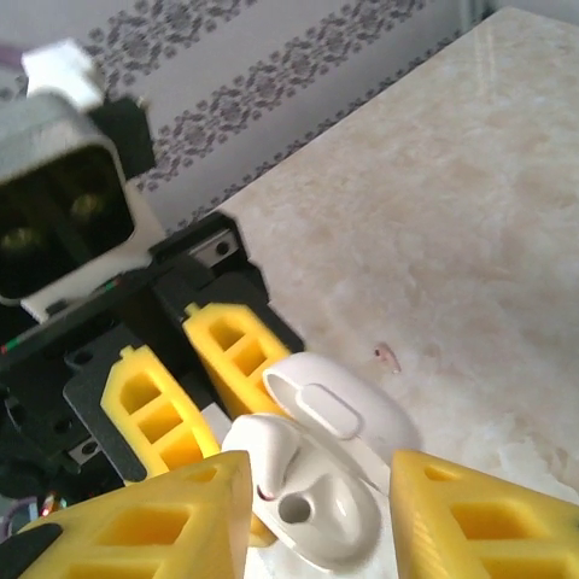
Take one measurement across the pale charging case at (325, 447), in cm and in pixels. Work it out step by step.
Physical size ≈ 4.1 cm
Endpoints: (274, 533), (365, 382)
Size in the image = sqrt((365 - 274)^2 + (533 - 382)^2) = 176 px
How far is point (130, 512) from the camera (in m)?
0.070
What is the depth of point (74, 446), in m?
0.174
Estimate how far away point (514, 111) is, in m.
0.569
